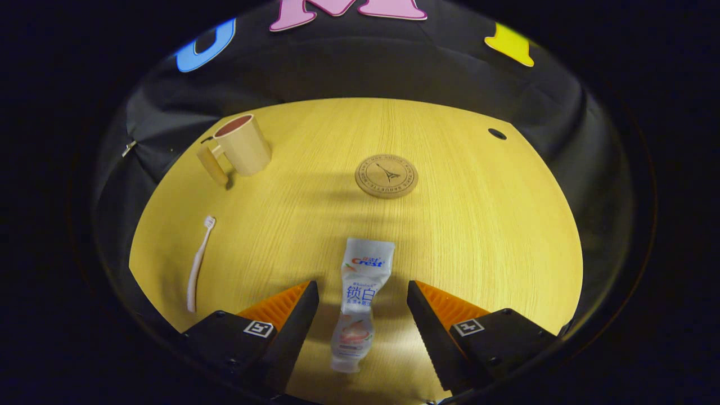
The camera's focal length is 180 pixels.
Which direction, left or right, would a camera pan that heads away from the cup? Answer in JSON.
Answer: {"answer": "right"}
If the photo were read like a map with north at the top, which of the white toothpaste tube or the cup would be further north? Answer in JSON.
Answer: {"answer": "the cup"}
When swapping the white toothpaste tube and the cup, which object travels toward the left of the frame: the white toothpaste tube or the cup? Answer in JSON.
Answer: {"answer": "the white toothpaste tube"}
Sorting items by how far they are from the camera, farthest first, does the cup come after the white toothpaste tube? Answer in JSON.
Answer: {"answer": "no"}
